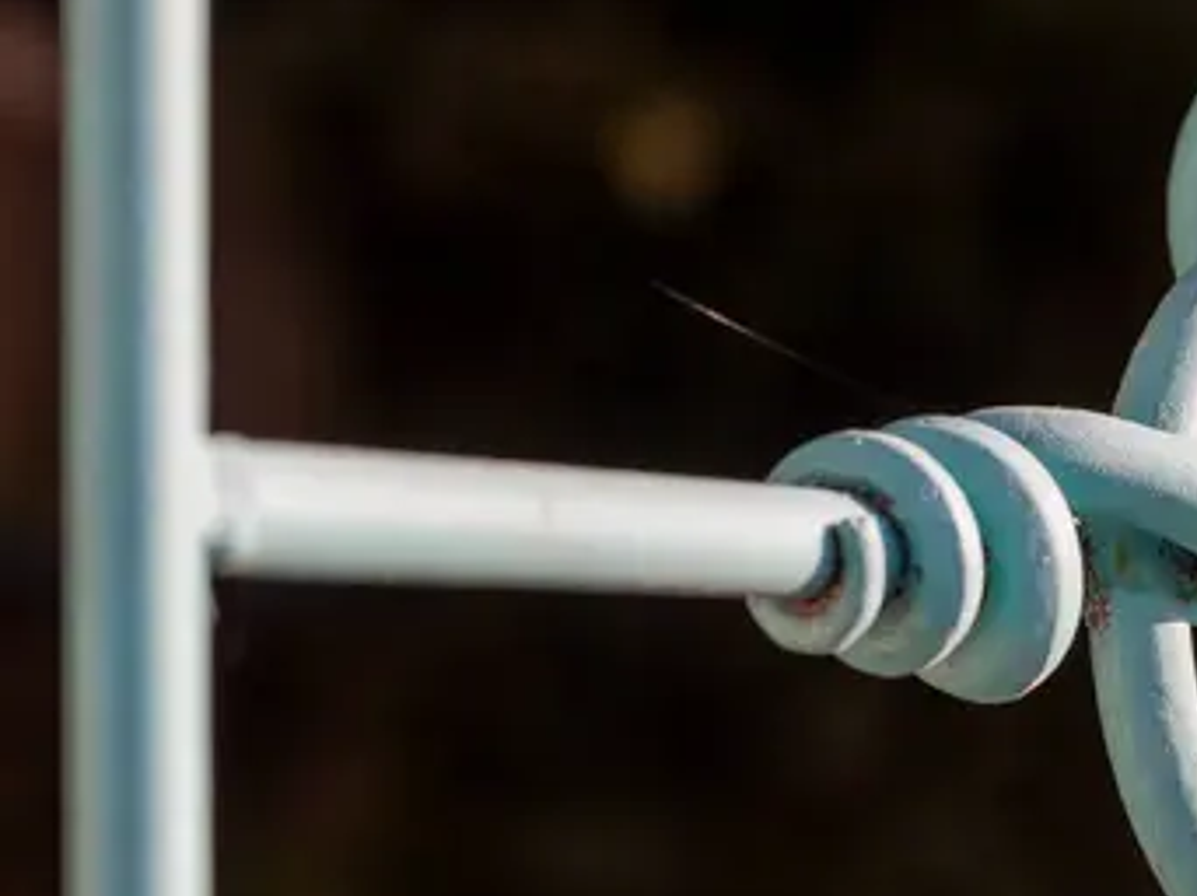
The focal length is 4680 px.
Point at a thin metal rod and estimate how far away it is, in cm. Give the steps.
Pixel: (512, 523)
Edge pixels: (218, 509), (834, 544)
Apparent span = √((834 − 218)² + (544 − 509)²) = 617 px
True span ≈ 4.7 cm
Depth = focal length × true span ÷ apparent span = 4680 × 4.7 ÷ 617 = 35.6 cm
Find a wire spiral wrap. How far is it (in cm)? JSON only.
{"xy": [1016, 540], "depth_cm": 39.9}
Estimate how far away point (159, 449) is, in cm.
33.0
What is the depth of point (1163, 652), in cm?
42.6
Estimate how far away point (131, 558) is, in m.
0.33
